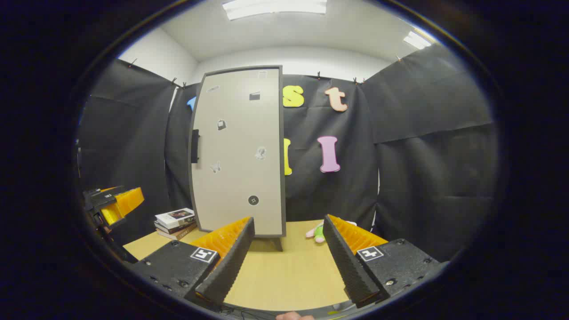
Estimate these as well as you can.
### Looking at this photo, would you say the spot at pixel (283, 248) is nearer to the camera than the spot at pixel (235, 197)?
Nope.

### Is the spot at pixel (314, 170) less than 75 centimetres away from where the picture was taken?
Nope.

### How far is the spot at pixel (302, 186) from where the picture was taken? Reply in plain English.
Looking through the camera, the spot at pixel (302, 186) is about 116.4 centimetres away.

